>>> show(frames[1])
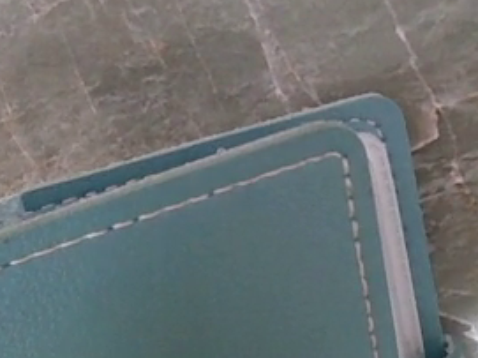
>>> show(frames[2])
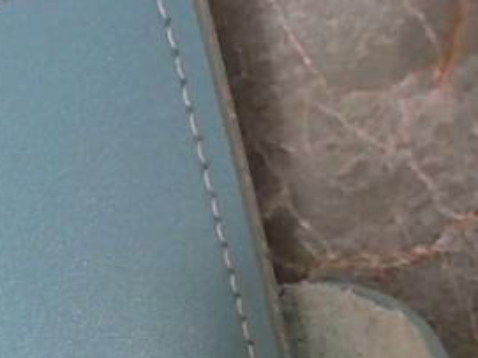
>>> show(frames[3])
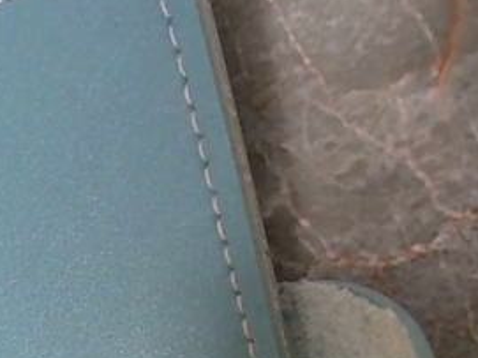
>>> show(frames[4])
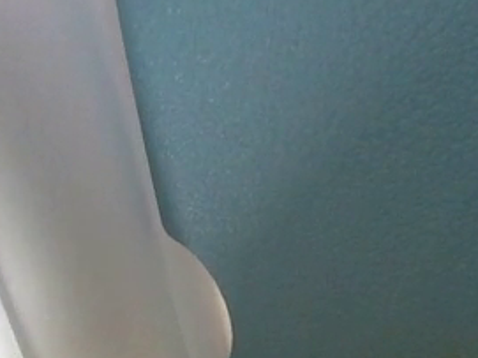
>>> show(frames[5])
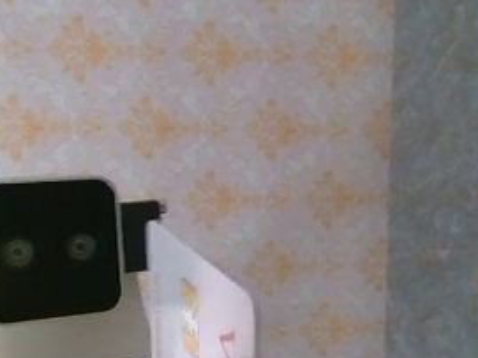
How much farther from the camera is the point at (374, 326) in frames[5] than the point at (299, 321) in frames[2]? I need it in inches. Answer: 25.9
